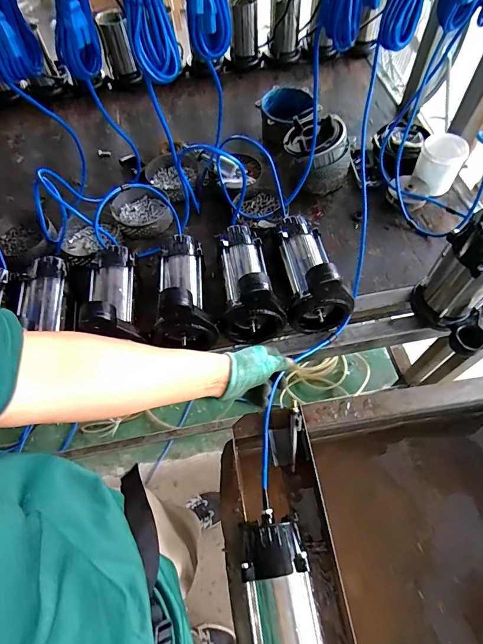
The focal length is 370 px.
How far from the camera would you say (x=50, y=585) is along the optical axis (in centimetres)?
25.5

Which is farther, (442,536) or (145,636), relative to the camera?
(442,536)

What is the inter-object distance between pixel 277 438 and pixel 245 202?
21.64 inches

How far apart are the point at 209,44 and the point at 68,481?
66.8 cm

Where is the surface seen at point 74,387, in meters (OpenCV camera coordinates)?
(-0.178, 0.070, 0.396)

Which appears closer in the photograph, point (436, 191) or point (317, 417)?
point (317, 417)

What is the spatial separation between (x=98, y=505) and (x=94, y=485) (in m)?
0.028

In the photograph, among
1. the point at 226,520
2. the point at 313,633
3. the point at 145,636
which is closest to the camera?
the point at 145,636

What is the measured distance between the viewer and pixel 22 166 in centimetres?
102.1

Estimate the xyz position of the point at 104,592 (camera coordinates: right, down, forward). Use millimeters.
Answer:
(-119, 234, 321)

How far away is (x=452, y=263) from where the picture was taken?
629 millimetres

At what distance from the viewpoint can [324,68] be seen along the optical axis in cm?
122.1

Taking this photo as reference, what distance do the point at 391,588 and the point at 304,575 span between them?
28.5 cm

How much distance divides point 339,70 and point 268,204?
0.705 meters

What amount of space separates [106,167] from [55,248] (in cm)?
34.1

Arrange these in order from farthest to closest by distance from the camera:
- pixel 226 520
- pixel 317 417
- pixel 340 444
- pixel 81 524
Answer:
pixel 340 444
pixel 317 417
pixel 226 520
pixel 81 524

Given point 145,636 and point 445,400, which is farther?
point 445,400

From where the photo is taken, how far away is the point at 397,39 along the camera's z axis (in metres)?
0.588

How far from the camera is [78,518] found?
14.99 inches

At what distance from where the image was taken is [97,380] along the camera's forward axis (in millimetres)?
418

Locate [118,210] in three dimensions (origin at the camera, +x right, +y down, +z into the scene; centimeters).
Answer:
(-29.0, -26.4, 87.8)

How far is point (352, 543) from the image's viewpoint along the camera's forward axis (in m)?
0.692

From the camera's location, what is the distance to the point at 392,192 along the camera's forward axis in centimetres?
86.5
